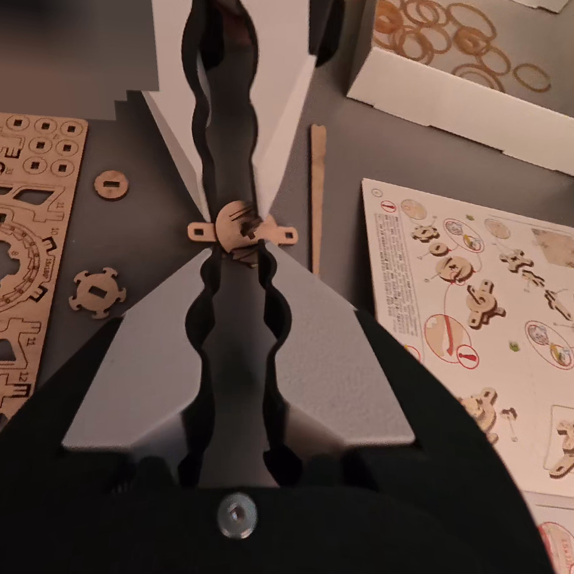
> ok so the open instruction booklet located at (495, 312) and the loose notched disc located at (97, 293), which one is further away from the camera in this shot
The more distant is the open instruction booklet.
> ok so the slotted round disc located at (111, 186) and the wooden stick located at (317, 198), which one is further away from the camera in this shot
The more distant is the wooden stick.
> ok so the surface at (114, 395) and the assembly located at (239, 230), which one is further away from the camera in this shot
The more distant is the assembly located at (239, 230).
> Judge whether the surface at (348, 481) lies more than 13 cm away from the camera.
no
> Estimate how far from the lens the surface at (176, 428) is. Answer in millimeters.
Approximately 67 mm.
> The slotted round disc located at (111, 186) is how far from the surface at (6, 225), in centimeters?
~4.8 cm
